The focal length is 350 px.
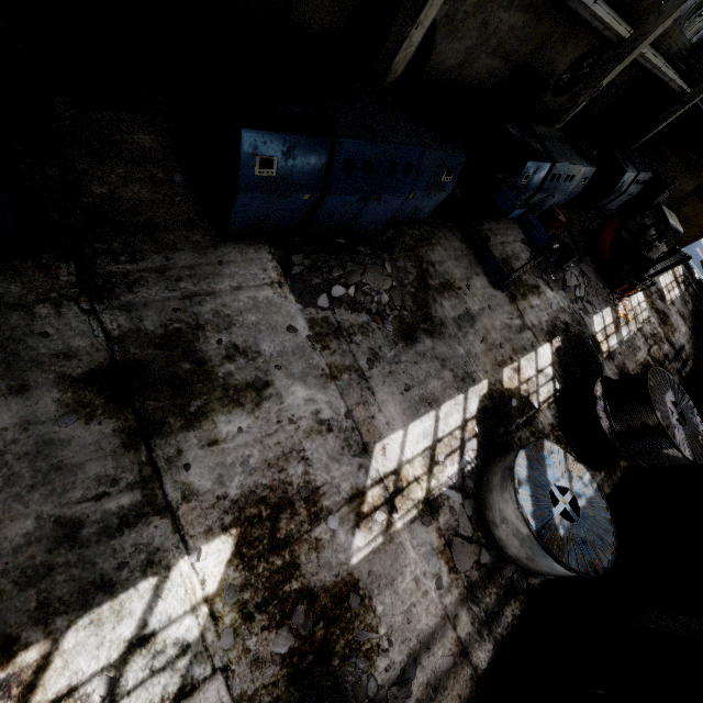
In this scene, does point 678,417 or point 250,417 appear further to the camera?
point 678,417

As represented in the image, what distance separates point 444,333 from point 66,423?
645 cm

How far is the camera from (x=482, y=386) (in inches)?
296

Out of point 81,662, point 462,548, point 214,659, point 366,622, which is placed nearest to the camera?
point 81,662

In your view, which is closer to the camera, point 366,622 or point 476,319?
point 366,622

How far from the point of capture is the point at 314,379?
18.4ft

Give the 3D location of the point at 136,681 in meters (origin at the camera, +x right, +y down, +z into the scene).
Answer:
(-2.07, 3.18, 3.39)

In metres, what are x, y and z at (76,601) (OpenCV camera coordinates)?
(-2.66, 2.42, 3.40)

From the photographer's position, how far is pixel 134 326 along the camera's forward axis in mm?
4609

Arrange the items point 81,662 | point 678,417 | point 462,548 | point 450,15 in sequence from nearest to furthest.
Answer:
point 81,662
point 462,548
point 678,417
point 450,15

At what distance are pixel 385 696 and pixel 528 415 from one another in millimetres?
5777

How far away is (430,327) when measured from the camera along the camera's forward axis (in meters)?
7.43

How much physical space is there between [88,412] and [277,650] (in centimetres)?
347

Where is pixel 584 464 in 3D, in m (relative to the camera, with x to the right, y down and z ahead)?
(5.42, 2.62, 8.16)

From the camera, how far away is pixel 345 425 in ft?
18.2

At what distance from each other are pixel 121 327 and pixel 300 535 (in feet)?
11.7

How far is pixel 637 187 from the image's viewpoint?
16234 mm

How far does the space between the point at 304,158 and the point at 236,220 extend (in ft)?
4.64

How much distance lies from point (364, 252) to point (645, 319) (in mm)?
13287

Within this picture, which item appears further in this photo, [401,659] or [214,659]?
[401,659]

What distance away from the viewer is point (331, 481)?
200 inches

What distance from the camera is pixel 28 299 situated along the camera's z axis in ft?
13.6

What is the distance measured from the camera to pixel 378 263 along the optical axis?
6.73 metres
